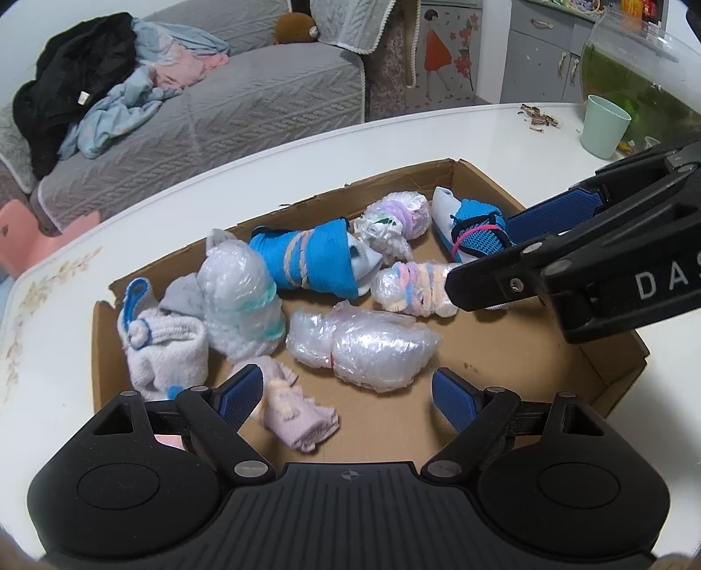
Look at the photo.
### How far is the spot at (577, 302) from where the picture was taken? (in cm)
6.4cm

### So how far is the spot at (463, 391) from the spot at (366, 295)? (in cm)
12.6cm

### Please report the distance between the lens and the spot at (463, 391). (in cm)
10.8cm

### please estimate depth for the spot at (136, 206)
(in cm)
33.2cm

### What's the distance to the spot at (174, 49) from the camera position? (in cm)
83.6cm

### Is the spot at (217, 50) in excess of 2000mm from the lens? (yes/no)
no

